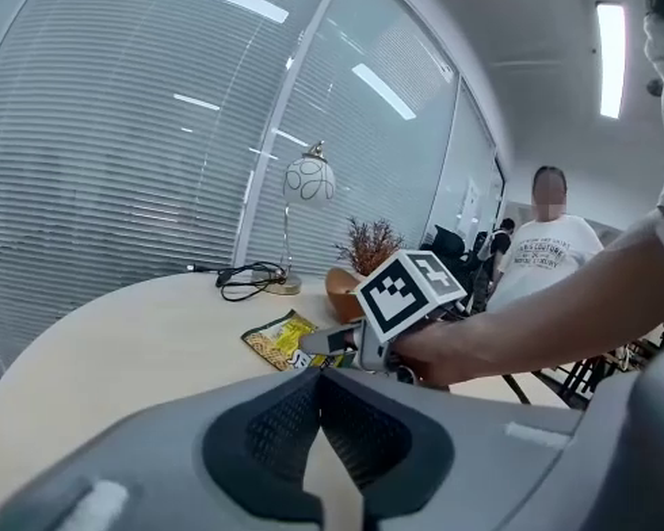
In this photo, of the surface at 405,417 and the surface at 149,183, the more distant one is the surface at 149,183.
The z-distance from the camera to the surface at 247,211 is 63.4 centimetres.
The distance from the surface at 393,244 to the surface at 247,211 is 49.8 centimetres.
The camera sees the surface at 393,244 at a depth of 66.9 centimetres.
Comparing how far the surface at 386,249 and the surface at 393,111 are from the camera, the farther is the surface at 393,111.
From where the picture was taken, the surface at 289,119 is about 61.7 centimetres away.
